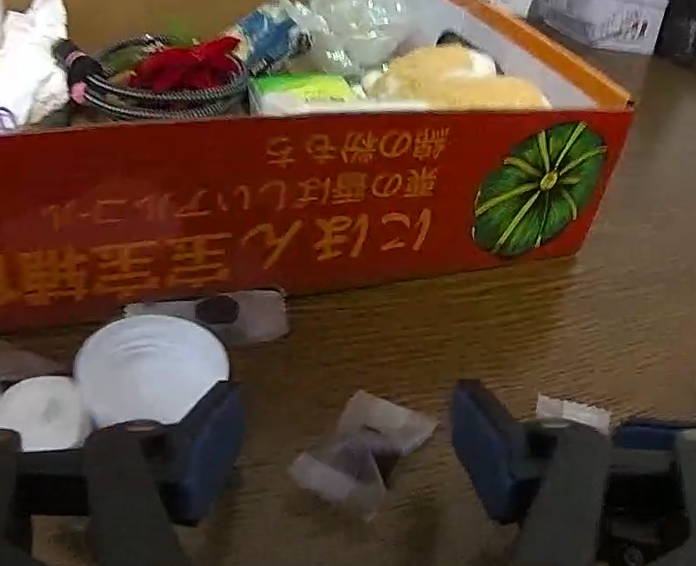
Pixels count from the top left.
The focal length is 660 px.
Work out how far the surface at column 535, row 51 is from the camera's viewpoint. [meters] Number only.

0.273

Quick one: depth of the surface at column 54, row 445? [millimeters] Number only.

153

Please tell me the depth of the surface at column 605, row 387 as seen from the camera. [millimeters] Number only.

210

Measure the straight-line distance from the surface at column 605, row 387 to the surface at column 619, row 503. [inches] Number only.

5.0

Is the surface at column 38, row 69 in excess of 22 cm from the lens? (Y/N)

Y

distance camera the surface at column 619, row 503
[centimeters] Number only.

9.3

